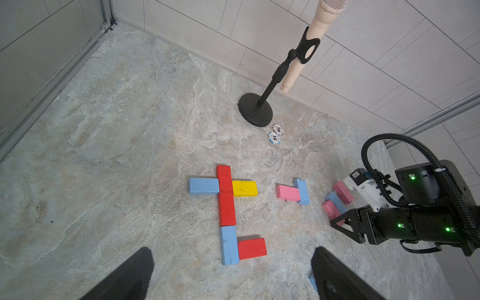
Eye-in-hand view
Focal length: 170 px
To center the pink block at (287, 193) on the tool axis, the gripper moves 0.132m right and 0.169m down.
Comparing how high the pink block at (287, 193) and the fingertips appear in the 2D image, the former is higher.
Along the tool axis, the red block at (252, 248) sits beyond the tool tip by 0.148m.
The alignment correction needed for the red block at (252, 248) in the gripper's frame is 0.037m right and 0.201m down.
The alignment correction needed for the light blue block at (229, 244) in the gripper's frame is 0.007m left and 0.183m down.
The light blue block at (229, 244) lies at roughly 0.305m from the camera.
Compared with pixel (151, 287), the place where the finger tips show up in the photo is higher.
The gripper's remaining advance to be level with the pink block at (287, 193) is 0.262m.
